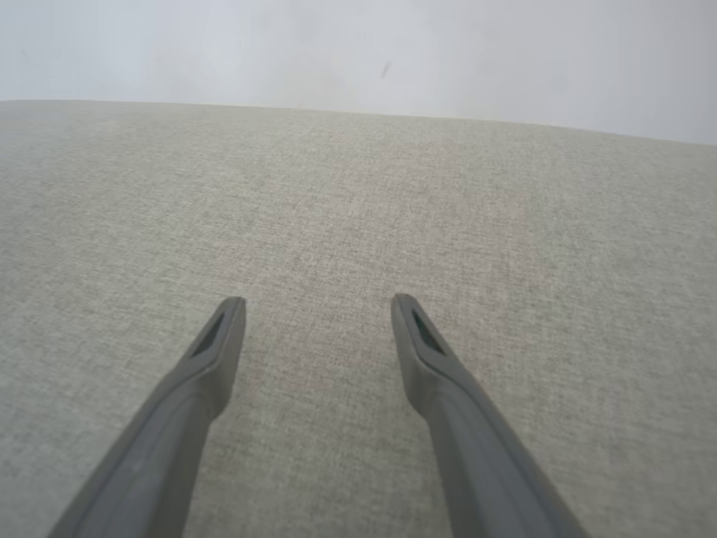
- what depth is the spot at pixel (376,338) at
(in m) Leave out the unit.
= 0.110
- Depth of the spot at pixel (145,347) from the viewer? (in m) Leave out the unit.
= 0.107
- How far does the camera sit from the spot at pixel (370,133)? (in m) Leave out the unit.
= 0.237
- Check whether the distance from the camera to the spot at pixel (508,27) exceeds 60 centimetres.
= no
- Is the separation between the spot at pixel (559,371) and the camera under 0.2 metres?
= yes
